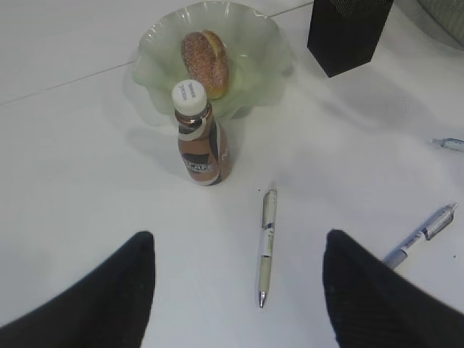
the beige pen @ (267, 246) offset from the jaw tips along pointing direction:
25.1 centimetres
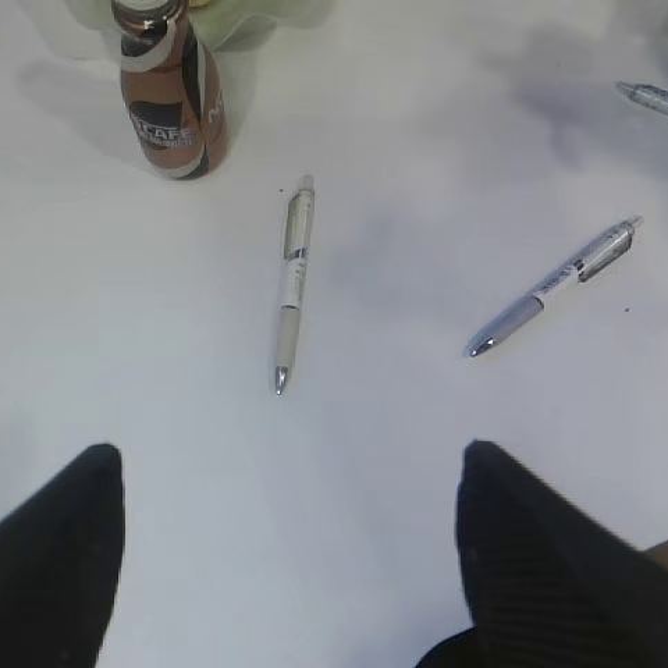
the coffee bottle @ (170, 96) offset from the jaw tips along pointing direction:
29.0 centimetres
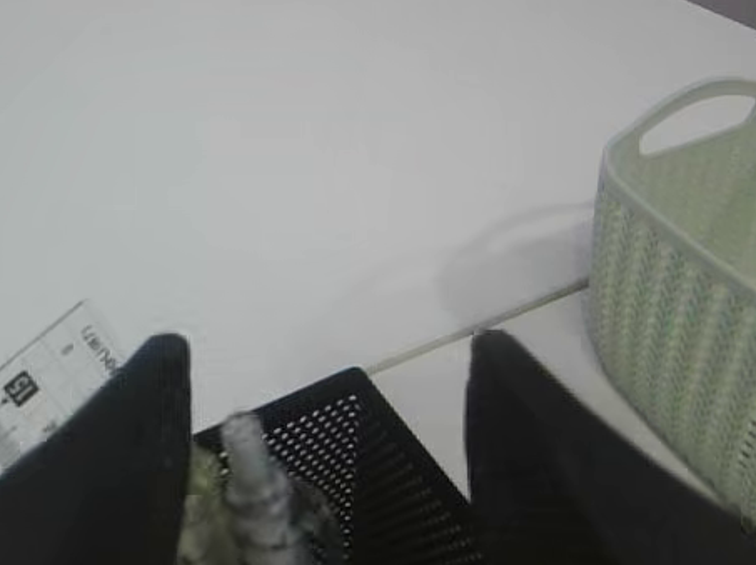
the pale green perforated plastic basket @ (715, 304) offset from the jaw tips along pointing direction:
11.6 centimetres
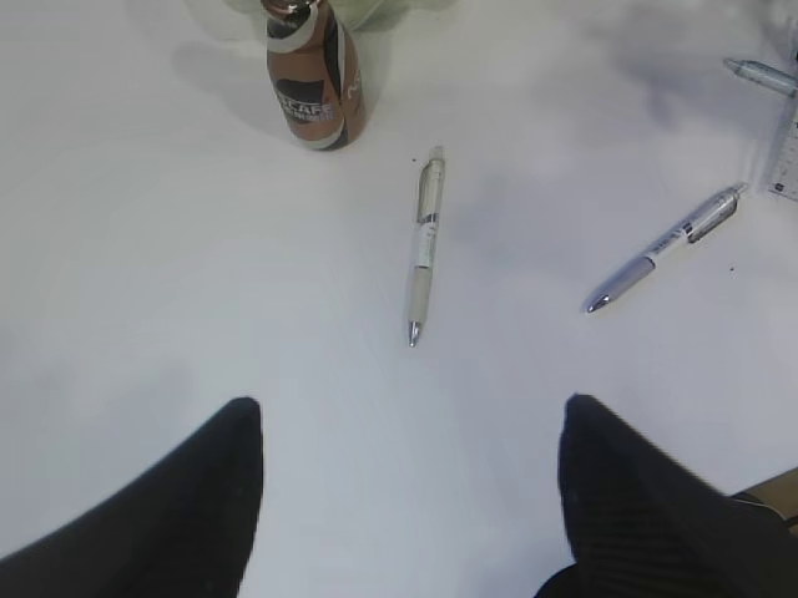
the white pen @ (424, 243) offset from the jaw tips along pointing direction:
30.1 centimetres
